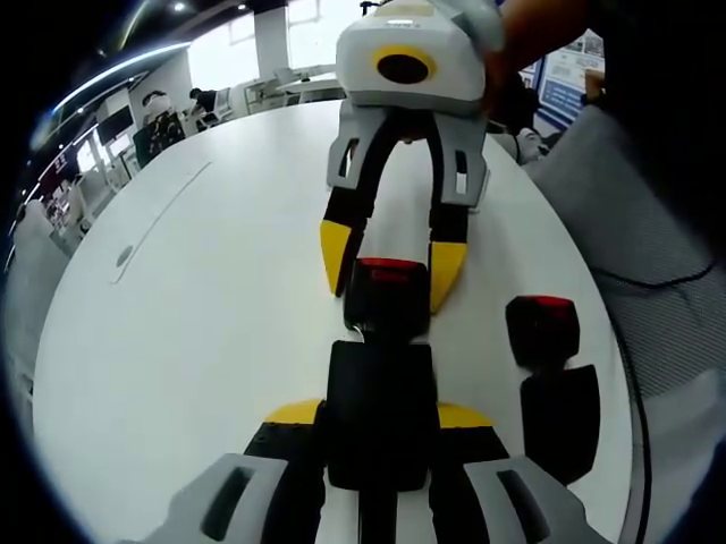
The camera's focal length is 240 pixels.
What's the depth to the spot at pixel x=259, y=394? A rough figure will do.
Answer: About 13 centimetres
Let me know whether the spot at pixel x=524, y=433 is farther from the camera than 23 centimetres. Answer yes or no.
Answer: No
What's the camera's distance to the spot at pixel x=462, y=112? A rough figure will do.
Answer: About 11 centimetres
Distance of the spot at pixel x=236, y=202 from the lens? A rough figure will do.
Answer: About 24 centimetres
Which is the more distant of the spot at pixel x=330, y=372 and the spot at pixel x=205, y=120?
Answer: The spot at pixel x=205, y=120
